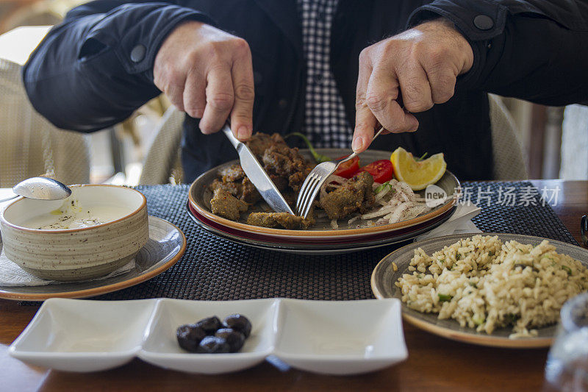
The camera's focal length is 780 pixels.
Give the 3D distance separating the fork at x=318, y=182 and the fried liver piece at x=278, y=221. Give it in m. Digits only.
0.070
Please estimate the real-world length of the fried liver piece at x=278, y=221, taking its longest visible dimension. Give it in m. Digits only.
0.065
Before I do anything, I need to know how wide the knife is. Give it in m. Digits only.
0.019
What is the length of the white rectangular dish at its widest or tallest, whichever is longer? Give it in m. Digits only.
0.295
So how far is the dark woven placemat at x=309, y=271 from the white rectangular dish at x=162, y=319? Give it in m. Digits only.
0.173
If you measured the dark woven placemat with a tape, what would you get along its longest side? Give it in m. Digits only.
0.449
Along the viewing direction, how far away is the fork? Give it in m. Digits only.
0.799
